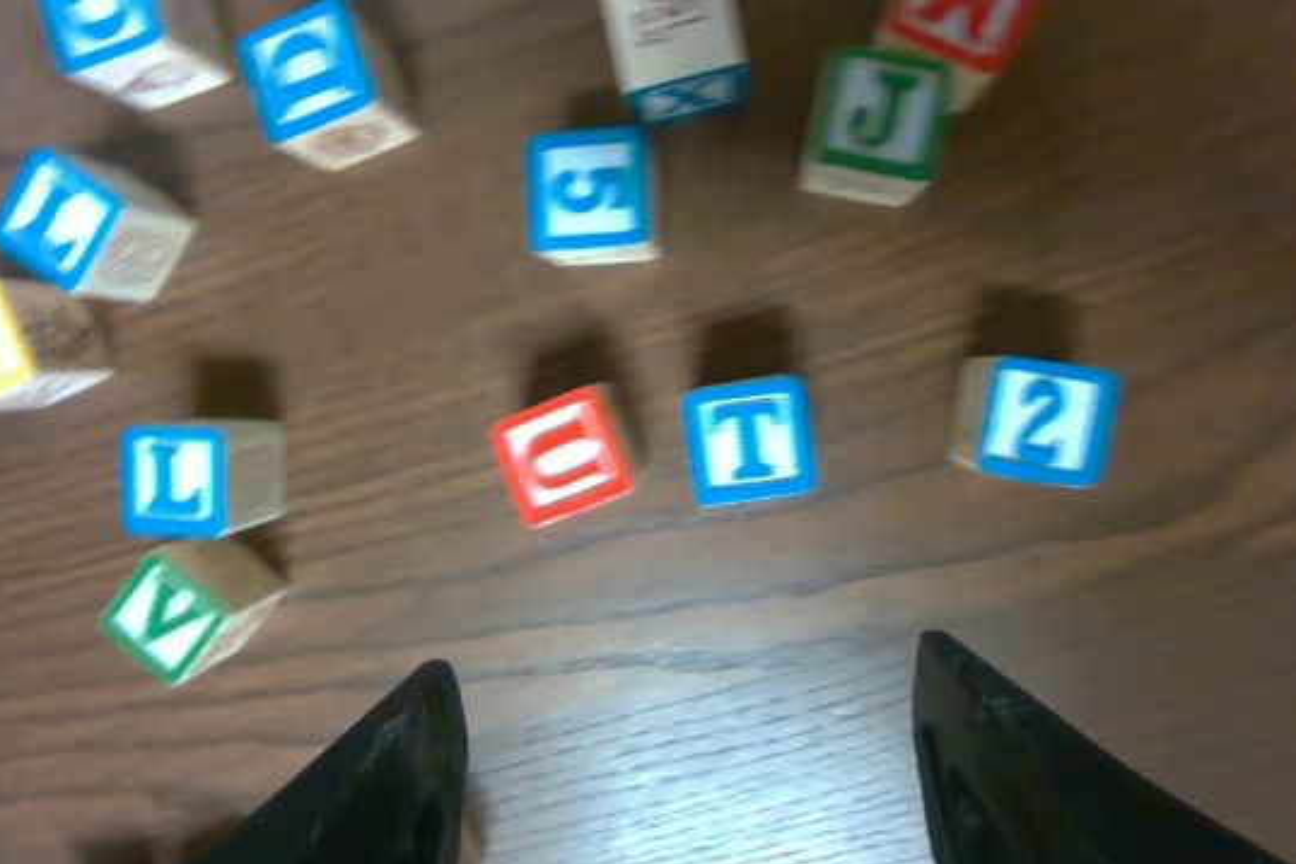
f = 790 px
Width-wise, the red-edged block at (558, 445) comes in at 3.2 centimetres.
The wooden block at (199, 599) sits 21.8 centimetres from the camera.
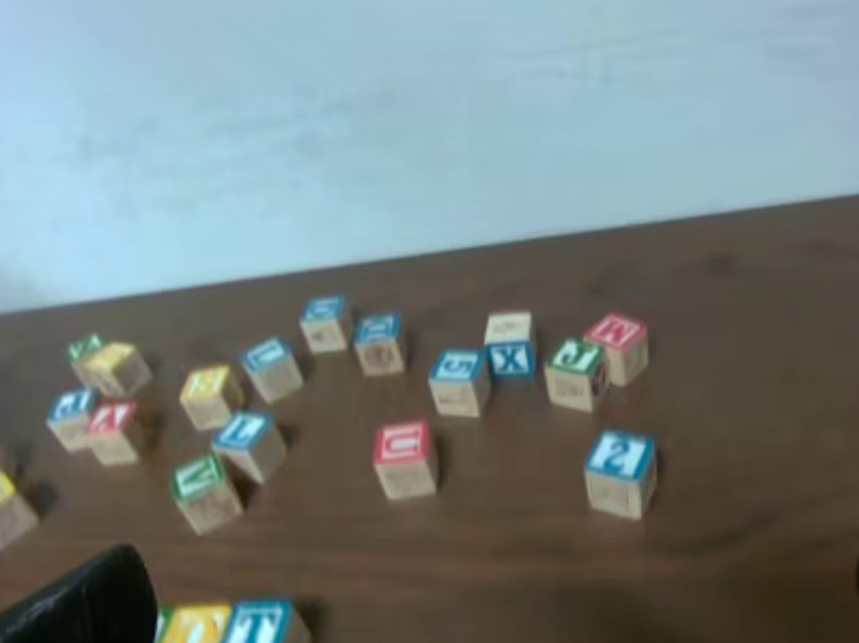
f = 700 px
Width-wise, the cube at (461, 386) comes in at 3.7 centimetres.
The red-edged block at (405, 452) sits 39.4 centimetres from the camera.
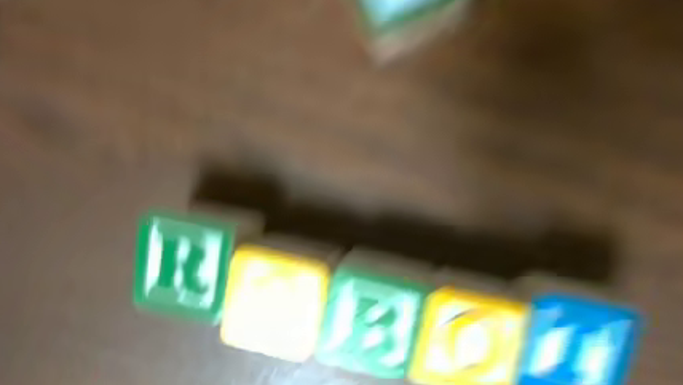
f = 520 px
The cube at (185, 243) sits 15.8 centimetres from the camera.
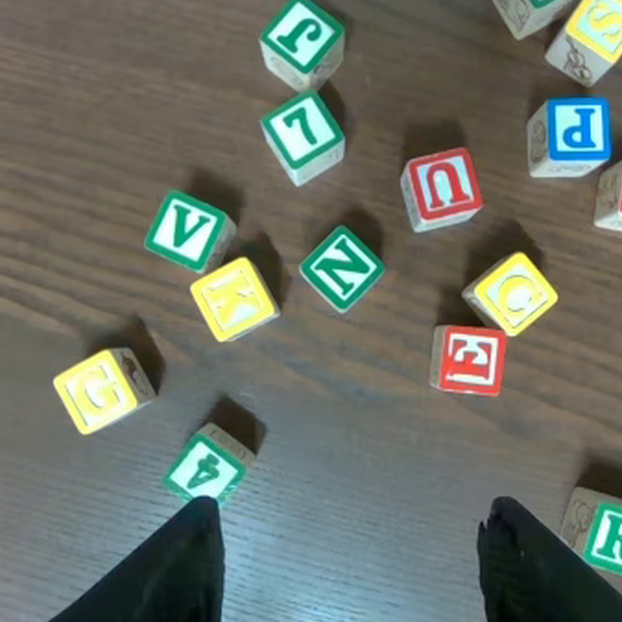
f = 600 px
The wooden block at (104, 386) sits 27.4 centimetres from the camera.
